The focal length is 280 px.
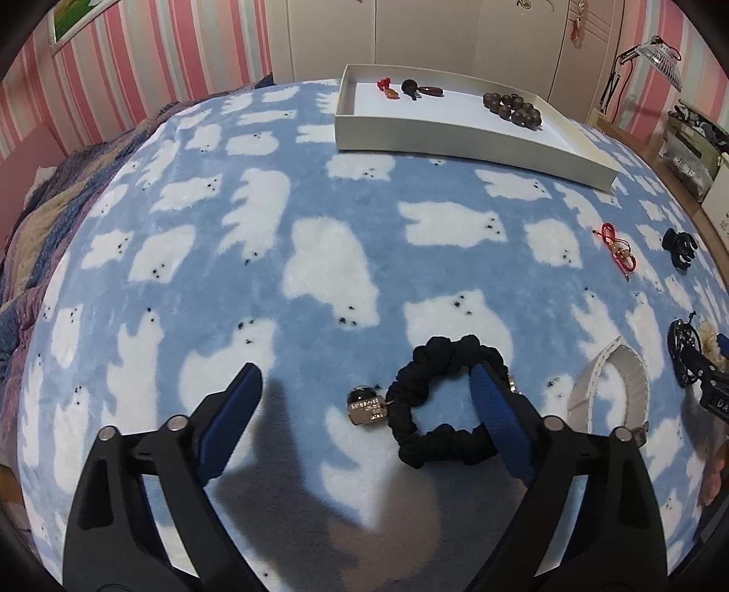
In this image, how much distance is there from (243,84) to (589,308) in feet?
6.152

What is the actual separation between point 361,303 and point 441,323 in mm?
44

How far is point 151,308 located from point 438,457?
178mm

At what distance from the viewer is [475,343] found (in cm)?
12.3

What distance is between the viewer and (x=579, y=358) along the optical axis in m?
0.129

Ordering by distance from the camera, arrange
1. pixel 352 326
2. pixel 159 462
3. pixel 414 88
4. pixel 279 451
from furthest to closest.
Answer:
pixel 414 88, pixel 352 326, pixel 279 451, pixel 159 462

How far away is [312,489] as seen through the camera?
97mm

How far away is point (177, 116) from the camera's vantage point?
1.065 feet

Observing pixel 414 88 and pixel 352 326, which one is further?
pixel 414 88

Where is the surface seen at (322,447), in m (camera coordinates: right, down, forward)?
(-0.018, 0.068, 0.108)

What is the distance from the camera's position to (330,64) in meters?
0.808

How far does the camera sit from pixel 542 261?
16.7 centimetres

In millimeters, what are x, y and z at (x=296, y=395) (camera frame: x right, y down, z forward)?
(-31, 48, 120)

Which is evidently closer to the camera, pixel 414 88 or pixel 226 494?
pixel 226 494

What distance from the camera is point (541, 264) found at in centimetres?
16.6

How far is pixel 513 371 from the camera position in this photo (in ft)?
0.419

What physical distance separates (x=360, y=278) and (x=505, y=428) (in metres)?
0.107
